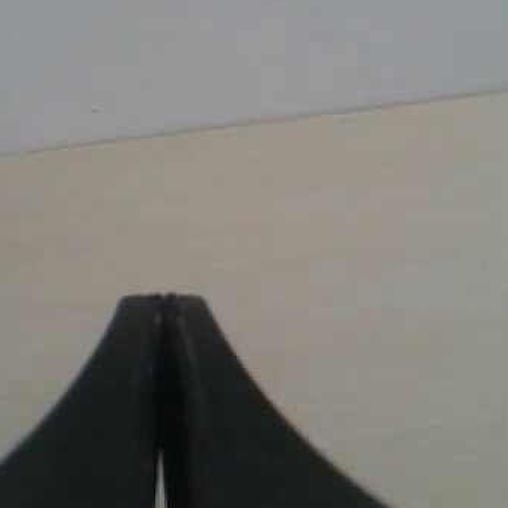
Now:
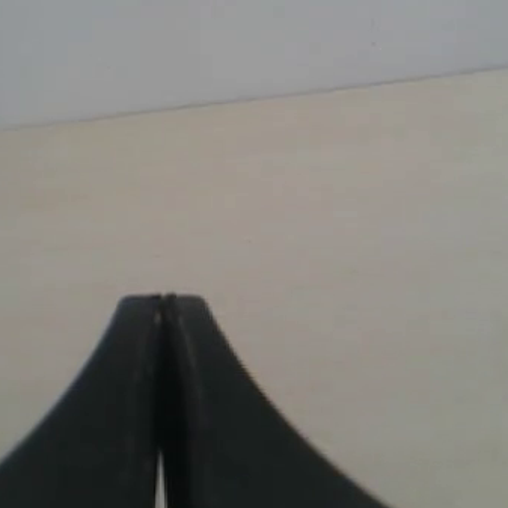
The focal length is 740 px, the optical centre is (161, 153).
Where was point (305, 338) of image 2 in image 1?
[301, 422]
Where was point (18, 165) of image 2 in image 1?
[3, 199]
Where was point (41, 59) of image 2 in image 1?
[24, 88]
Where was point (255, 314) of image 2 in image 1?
hidden
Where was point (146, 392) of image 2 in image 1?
on the gripper
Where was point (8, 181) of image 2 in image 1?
out of view
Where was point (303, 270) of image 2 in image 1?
[298, 339]
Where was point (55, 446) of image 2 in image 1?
on the gripper
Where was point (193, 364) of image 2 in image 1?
on the gripper
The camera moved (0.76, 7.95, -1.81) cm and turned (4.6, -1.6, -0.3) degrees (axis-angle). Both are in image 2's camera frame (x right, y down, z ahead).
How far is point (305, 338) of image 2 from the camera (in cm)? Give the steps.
In image 1: (301, 422)
Lens distortion: small
With the camera's turn undone = (301, 422) rotated by (-4.6, 1.6, 0.3) degrees = (326, 494)
Parallax in y = 494 − 338 = 156 px
Pixels from centre = 494 − 153 = 341 px
Depth = (focal length × move down − pixels from centre × move ahead) ÷ parallax = (740 × 7.95 − 341 × (-1.81)) ÷ 156 = (5883 − (-617.21)) ÷ 156 = 6500.21 ÷ 156 = 41.7 cm
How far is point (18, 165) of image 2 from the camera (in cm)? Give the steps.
In image 1: (3, 199)
Lens distortion: small
With the camera's turn undone = (3, 199) rotated by (-4.6, 1.6, 0.3) degrees = (23, 258)
Parallax in y = 258 − 165 = 93 px
Pixels from centre = 258 − 153 = 105 px
Depth = (focal length × move down − pixels from centre × move ahead) ÷ parallax = (740 × 7.95 − 105 × (-1.81)) ÷ 93 = (5883 − (-190.05)) ÷ 93 = 6073.05 ÷ 93 = 65.3 cm
